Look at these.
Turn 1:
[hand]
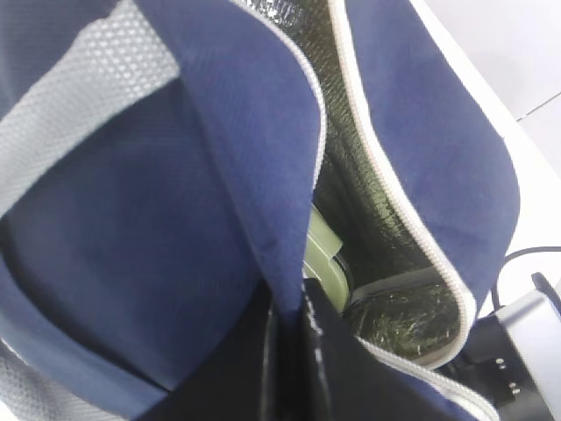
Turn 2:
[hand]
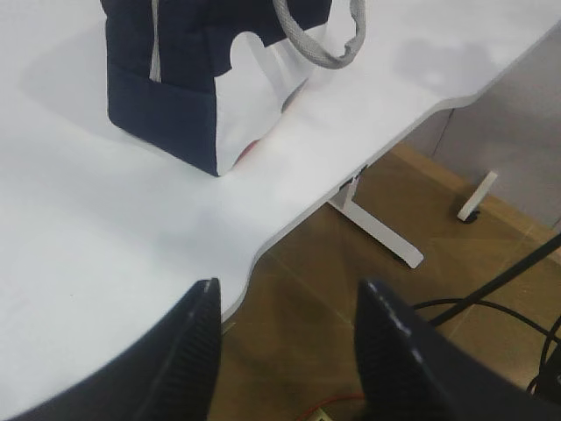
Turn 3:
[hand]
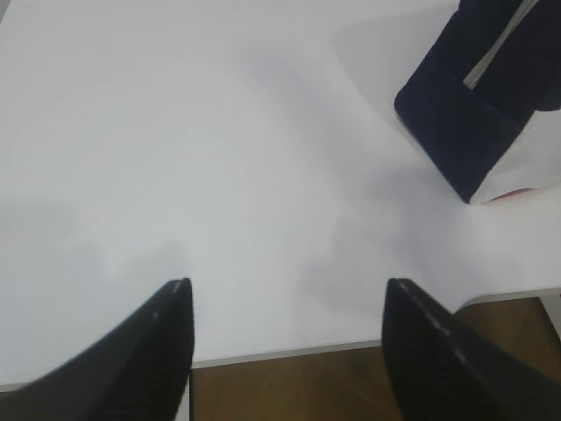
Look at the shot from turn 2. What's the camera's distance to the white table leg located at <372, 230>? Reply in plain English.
Depth: 54.6 inches.
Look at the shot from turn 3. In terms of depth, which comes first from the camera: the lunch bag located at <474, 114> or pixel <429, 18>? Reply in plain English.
Looks like the lunch bag located at <474, 114>.
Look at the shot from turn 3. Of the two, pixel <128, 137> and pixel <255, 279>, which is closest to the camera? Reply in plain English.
Closer: pixel <255, 279>
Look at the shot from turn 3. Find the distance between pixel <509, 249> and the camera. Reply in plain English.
The camera is 15.2 inches from pixel <509, 249>.
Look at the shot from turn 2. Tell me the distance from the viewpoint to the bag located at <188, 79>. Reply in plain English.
The camera is 14.5 inches from the bag located at <188, 79>.
